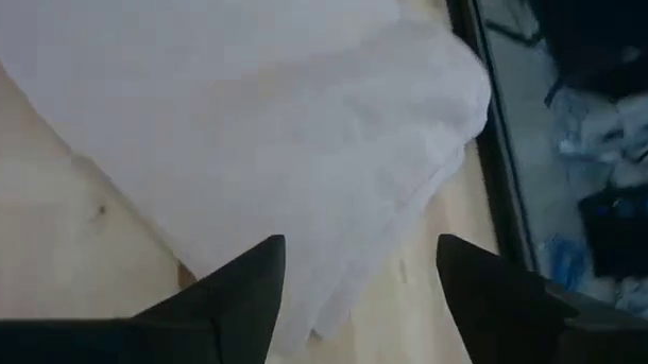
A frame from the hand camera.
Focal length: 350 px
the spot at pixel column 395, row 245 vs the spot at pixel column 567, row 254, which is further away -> the spot at pixel column 567, row 254
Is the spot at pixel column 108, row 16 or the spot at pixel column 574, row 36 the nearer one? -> the spot at pixel column 108, row 16
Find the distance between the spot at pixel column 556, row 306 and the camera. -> ~61 mm
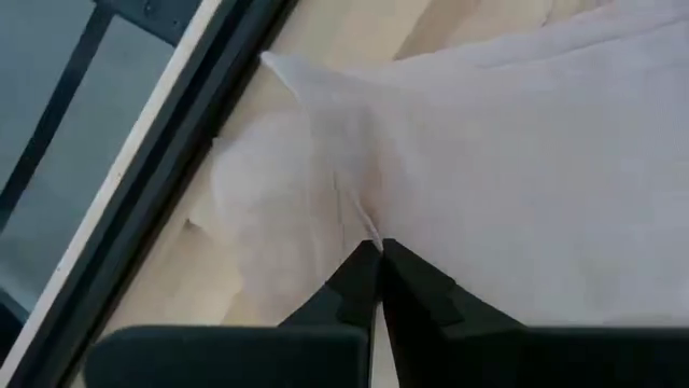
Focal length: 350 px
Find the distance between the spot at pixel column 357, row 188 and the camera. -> ~154 mm
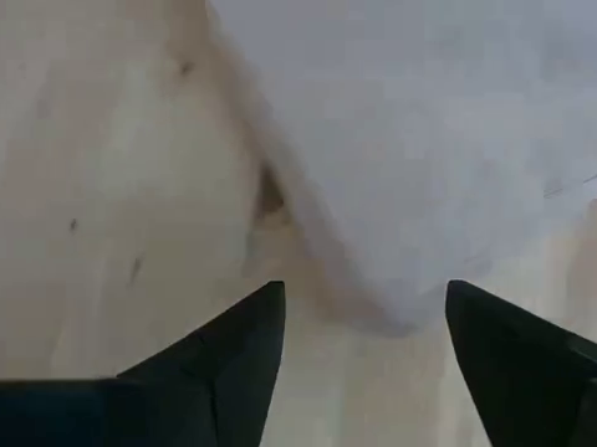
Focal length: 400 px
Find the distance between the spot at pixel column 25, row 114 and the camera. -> ~107 mm
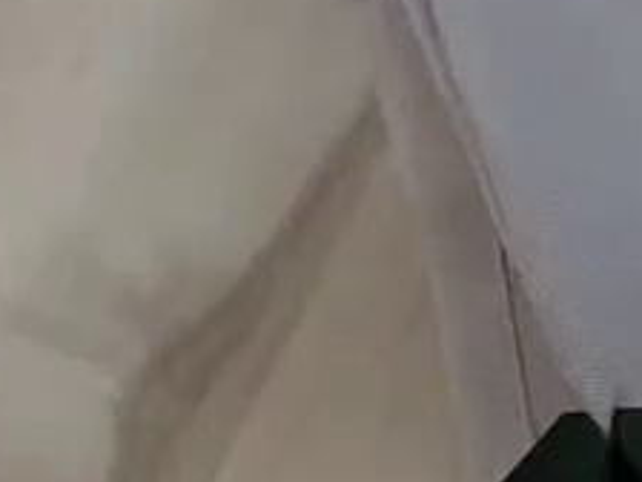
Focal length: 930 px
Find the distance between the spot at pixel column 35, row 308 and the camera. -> ~175 mm
